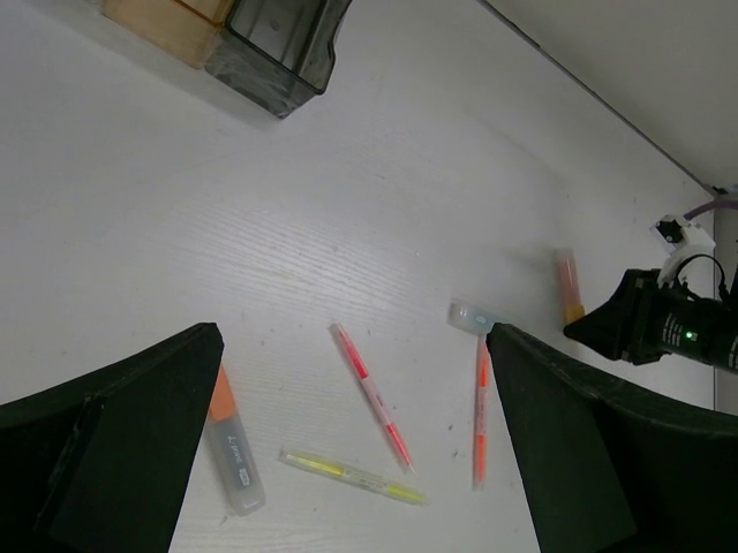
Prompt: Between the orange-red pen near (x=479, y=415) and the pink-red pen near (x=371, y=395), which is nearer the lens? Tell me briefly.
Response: Should be the pink-red pen.

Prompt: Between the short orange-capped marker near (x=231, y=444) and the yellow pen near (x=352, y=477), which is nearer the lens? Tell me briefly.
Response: Should be the short orange-capped marker.

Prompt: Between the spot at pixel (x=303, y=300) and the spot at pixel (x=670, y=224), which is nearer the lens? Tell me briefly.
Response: Should be the spot at pixel (x=303, y=300).

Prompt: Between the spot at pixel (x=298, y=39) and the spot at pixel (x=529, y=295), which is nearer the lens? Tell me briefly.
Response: Should be the spot at pixel (x=298, y=39).

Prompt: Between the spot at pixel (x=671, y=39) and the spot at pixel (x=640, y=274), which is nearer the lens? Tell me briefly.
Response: Should be the spot at pixel (x=640, y=274).

